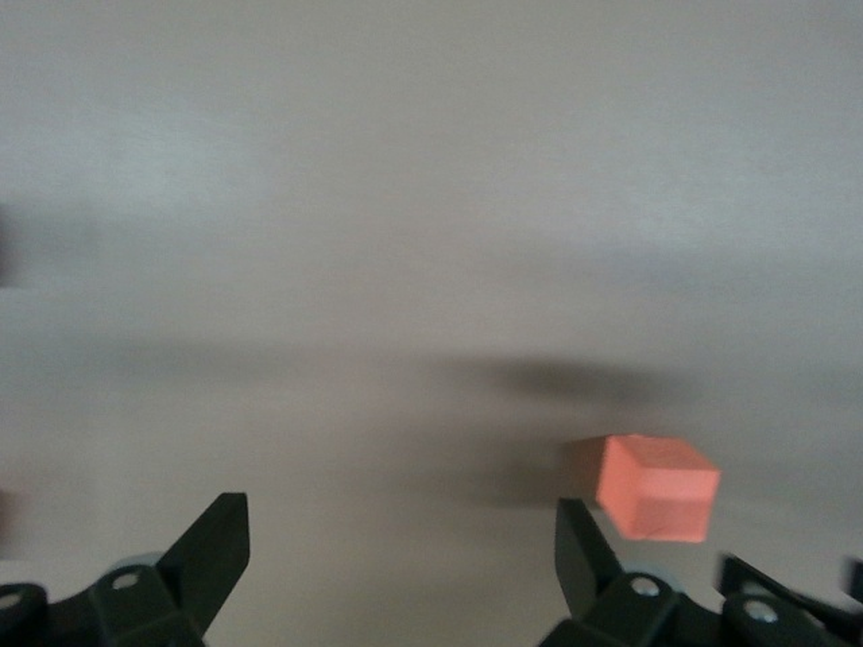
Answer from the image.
The remaining forward travel before the fingers are even with the orange block is 21cm.
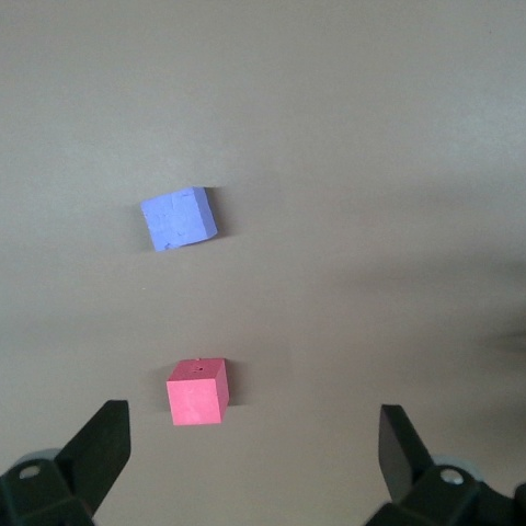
The remaining forward travel before the fingers are even with the purple-blue cube at column 179, row 218 is 31cm.
